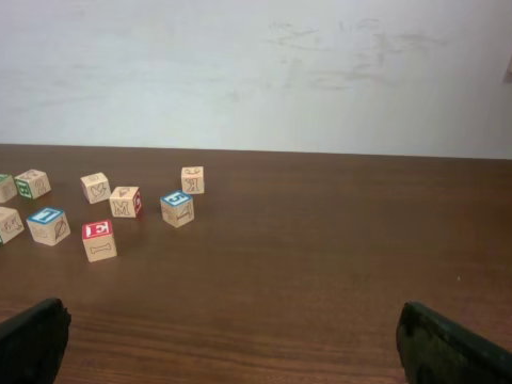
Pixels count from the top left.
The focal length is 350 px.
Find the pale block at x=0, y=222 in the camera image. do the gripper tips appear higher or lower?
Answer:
In the camera image, the gripper tips appear lower than the pale block at x=0, y=222.
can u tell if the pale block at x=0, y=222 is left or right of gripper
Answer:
Left, I think.
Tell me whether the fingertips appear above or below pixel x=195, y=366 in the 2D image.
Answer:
In the 2D image, the fingertips are above pixel x=195, y=366.
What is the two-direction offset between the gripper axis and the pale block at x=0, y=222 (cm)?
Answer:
Move the gripper 26.5 cm left and 12.5 cm down.
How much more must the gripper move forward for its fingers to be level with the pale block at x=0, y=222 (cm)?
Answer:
Still 26.8 cm.
